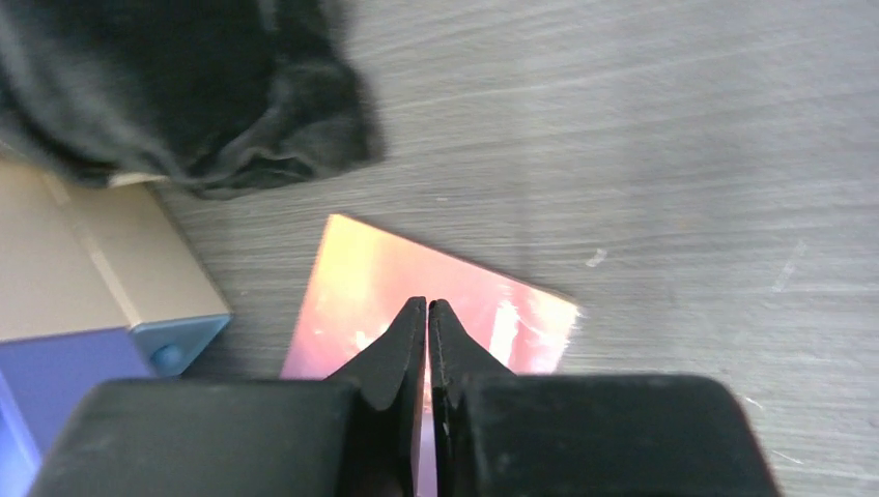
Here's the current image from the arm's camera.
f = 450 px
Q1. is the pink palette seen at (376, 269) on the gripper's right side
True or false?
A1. false

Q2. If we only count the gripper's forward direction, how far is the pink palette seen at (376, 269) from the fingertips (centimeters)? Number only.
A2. 10.7

